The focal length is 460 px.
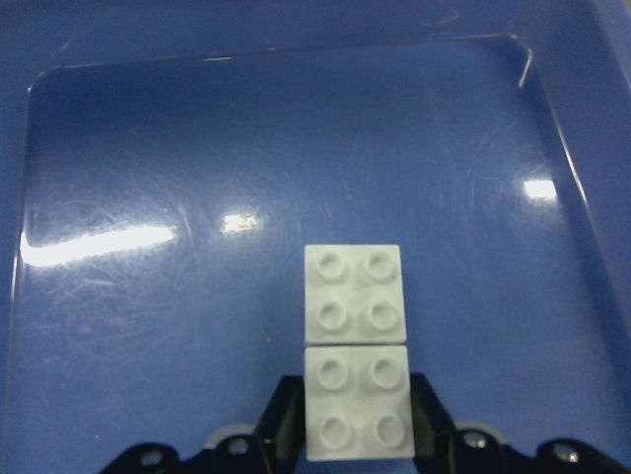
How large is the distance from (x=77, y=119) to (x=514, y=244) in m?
0.181

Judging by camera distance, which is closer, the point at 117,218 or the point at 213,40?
the point at 117,218

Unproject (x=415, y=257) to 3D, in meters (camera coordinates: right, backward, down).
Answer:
(0.037, -0.175, 0.008)

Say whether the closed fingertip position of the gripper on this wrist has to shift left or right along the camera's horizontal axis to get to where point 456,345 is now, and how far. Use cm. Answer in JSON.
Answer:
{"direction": "right", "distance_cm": 3.8}

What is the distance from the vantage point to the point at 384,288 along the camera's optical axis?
0.150 m

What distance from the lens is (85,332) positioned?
159 mm

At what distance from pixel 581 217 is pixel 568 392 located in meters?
0.068

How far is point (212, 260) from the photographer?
17.0cm

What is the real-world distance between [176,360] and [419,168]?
118 millimetres

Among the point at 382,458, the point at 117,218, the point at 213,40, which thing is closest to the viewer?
the point at 382,458

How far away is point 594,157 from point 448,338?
94mm

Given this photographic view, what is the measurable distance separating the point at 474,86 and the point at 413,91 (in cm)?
2.8

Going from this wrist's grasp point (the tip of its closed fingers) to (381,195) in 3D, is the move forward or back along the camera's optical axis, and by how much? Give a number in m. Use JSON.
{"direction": "forward", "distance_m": 0.022}

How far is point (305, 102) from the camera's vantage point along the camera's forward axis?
0.636 feet

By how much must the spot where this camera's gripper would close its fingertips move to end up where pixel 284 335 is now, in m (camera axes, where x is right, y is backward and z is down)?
(-0.023, -0.002, -0.023)

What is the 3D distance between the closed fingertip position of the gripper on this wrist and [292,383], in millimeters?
25

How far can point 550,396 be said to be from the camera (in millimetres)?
161

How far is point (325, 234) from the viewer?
0.576ft

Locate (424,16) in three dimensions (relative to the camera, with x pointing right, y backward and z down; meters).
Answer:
(0.047, -0.201, -0.097)

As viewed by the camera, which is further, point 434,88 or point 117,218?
point 434,88

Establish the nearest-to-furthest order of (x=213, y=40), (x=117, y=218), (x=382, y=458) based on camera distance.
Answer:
1. (x=382, y=458)
2. (x=117, y=218)
3. (x=213, y=40)

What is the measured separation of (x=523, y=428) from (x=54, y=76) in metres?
0.226

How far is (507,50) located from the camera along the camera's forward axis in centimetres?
20.8

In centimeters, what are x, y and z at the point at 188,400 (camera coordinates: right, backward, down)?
(-4.3, -15.4, 5.5)

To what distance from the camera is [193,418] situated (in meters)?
0.152

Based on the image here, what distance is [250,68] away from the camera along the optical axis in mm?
197
